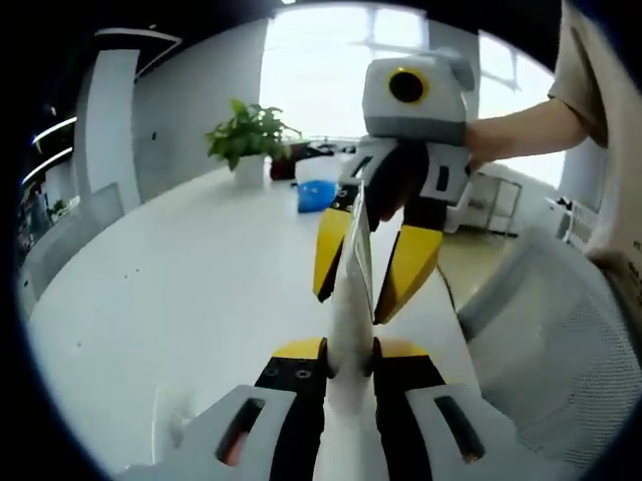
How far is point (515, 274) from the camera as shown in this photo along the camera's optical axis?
195 millimetres

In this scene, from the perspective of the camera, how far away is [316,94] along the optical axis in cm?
172.0

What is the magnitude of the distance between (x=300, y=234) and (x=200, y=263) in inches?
8.47

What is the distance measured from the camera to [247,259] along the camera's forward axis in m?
0.355

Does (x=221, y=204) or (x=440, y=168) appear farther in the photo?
(x=221, y=204)

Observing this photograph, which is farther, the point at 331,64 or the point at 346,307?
the point at 331,64

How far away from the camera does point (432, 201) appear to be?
0.354 ft

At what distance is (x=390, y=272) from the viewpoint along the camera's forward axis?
9.8cm

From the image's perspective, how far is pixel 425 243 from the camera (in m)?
0.100

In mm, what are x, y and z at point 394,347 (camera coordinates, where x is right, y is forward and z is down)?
(25, 93, 49)

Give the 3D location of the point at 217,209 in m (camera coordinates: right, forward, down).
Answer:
(-0.379, 0.557, -0.112)

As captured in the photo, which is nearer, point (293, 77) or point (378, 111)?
point (378, 111)

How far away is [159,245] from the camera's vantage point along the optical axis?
14.77 inches

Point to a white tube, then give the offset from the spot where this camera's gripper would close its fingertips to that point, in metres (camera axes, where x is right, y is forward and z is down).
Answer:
(350,301), offset (0.006, -0.047, -0.030)

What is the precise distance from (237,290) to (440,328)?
0.290 metres

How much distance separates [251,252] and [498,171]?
97.73 inches

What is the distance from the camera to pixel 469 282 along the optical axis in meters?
1.409

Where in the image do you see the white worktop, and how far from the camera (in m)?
[180, 281], 0.285 m

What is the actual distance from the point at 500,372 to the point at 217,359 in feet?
1.076

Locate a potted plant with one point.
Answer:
(250, 135)
